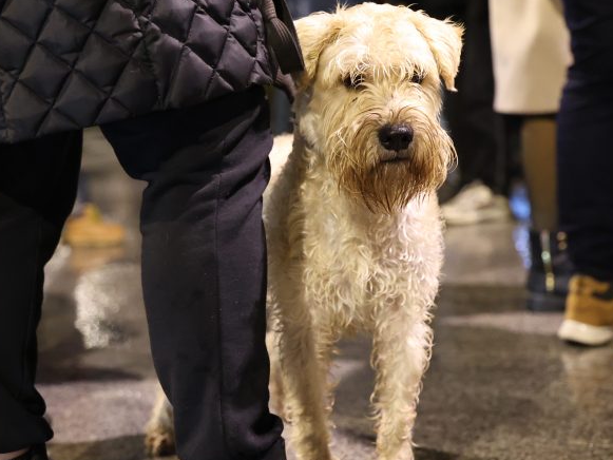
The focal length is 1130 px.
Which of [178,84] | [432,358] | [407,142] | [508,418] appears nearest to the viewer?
[178,84]

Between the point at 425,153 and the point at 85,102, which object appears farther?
the point at 425,153

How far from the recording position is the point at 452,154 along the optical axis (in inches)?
93.9

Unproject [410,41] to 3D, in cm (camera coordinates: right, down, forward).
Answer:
(22, -39, 235)

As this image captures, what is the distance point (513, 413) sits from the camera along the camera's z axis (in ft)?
10.0

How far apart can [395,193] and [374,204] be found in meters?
0.05

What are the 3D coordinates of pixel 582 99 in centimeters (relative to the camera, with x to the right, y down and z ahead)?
(90, -43, 372)

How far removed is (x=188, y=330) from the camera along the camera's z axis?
6.54ft

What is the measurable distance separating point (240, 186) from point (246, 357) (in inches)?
12.2

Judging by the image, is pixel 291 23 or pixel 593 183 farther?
pixel 593 183

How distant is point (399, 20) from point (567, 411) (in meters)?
1.24

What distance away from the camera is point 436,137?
232 centimetres

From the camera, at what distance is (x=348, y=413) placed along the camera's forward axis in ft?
10.3

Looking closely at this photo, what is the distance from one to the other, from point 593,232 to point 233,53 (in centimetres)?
215

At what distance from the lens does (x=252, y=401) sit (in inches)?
80.5

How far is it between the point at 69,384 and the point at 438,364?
3.87 feet

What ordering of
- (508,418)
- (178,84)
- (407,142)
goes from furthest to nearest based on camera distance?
1. (508,418)
2. (407,142)
3. (178,84)

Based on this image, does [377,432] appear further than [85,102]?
Yes

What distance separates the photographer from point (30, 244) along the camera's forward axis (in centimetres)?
210

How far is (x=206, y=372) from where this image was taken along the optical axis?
2.00 meters

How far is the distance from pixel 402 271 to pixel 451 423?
29.0 inches

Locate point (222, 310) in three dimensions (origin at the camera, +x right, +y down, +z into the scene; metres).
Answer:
(-0.15, 0.14, 2.00)

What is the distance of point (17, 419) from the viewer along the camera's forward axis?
2111 millimetres
